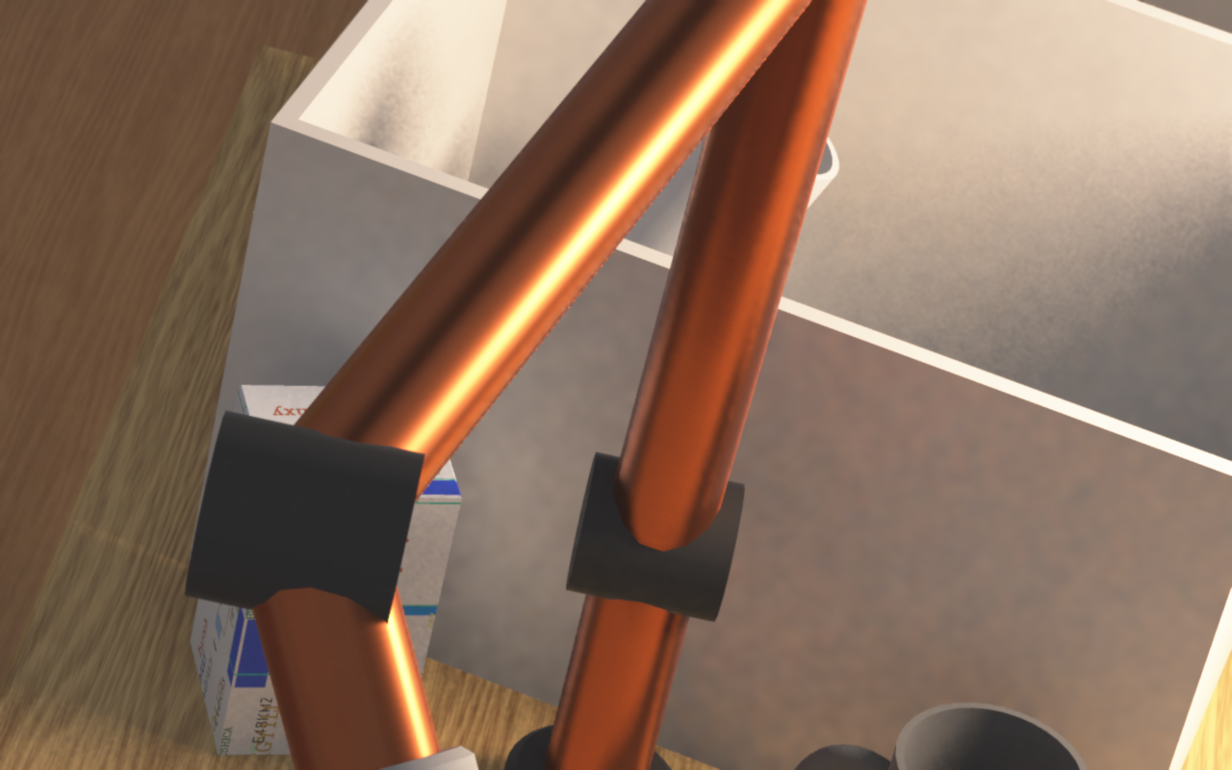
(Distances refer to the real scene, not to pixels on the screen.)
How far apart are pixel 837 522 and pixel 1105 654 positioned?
0.113 metres

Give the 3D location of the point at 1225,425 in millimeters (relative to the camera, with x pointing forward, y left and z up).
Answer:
(2242, -265, -18)

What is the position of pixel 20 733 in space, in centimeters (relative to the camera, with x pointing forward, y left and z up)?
(199.0, 22.9, -13.5)

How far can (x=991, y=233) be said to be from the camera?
223.0cm

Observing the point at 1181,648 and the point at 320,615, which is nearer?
the point at 320,615

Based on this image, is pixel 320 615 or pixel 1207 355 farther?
pixel 1207 355

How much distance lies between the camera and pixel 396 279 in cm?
198.0

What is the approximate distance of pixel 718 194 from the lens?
175.0cm

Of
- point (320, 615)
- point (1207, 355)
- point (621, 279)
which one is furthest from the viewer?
point (1207, 355)

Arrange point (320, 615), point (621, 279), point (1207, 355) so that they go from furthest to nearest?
point (1207, 355), point (621, 279), point (320, 615)

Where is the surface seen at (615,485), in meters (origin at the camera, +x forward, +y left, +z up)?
(1.888, 0.000, -0.037)

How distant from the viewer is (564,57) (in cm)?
225.6

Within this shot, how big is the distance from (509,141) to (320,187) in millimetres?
328

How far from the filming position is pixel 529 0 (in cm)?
224.6

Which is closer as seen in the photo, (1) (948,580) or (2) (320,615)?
(2) (320,615)

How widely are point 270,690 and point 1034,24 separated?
0.448m

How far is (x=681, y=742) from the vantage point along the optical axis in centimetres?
205.3

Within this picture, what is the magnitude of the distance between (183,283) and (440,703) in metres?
0.281

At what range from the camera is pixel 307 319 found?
2004mm

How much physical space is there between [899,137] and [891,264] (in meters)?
0.064

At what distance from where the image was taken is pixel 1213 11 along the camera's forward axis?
12.857ft

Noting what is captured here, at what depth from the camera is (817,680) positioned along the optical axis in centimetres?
201.3

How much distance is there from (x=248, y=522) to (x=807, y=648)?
636 millimetres
